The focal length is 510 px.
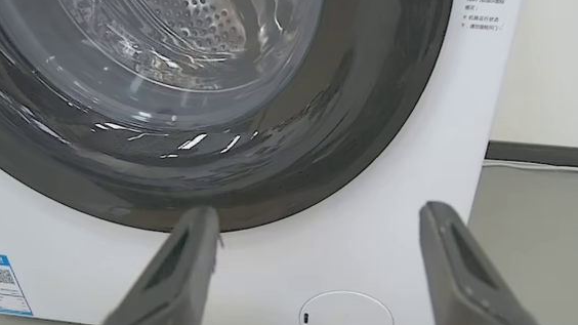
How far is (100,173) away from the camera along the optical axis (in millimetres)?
514

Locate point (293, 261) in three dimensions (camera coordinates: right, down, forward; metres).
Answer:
(0.005, 0.109, 0.557)

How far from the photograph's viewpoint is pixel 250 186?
1.619 feet

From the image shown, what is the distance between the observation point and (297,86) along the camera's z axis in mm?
458

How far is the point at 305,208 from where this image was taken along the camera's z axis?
1.642 ft

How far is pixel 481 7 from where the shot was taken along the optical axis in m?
0.404

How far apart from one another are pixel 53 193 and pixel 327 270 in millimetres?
293

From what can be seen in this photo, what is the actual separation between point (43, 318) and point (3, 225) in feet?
0.510

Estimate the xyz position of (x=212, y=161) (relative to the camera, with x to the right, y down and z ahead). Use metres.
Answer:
(-0.073, 0.000, 0.495)

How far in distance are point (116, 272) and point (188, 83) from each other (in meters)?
0.253

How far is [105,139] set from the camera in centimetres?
50.8

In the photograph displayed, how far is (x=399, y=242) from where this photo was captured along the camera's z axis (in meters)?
0.521

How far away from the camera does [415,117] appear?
1.484ft

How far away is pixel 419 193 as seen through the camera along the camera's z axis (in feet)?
1.594

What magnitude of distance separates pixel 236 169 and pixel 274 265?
13.2cm

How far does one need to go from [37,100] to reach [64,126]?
3.4 centimetres

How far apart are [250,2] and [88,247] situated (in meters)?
0.336

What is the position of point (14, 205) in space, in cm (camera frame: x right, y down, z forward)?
(-30.5, 4.9, 58.3)
